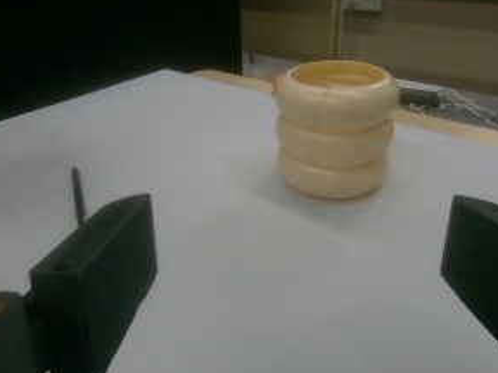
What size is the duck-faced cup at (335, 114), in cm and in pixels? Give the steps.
Real span ≈ 13.1 cm
Edge pixels: (335, 61), (335, 199)
Apparent span = 199 − 61 = 138 px
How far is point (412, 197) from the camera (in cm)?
33.4
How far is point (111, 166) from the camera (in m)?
0.401
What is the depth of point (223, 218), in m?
0.319
